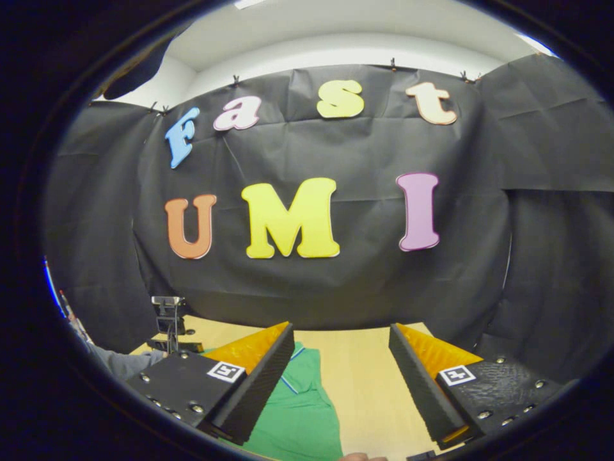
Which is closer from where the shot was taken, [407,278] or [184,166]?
[407,278]

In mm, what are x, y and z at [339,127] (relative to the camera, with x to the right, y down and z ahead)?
(115, -475, 730)

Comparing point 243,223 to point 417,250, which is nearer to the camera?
point 417,250

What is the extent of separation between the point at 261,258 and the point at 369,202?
460mm

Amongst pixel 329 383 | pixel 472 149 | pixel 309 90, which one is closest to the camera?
pixel 329 383

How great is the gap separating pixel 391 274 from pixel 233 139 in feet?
2.946

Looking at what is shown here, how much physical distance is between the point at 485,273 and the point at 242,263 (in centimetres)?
97.3

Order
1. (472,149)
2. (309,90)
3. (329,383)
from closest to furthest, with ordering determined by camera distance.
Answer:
1. (329,383)
2. (472,149)
3. (309,90)

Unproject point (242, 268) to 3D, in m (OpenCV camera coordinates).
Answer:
(-0.256, 0.164, 0.762)

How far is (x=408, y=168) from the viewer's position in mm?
670

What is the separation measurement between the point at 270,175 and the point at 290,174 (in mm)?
78

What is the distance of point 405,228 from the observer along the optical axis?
659mm

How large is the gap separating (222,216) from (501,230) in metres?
1.144

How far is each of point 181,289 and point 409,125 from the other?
1316 mm

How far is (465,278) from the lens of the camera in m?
0.600

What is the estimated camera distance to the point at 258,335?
0.124 metres

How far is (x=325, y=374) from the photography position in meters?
0.463

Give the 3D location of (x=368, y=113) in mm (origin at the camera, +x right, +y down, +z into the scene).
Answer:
(233, -571, 715)

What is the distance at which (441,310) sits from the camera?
24.82 inches

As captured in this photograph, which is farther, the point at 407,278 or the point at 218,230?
the point at 218,230

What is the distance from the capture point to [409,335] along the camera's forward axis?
109 mm

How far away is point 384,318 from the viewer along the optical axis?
2.262ft

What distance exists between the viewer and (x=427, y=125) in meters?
0.655
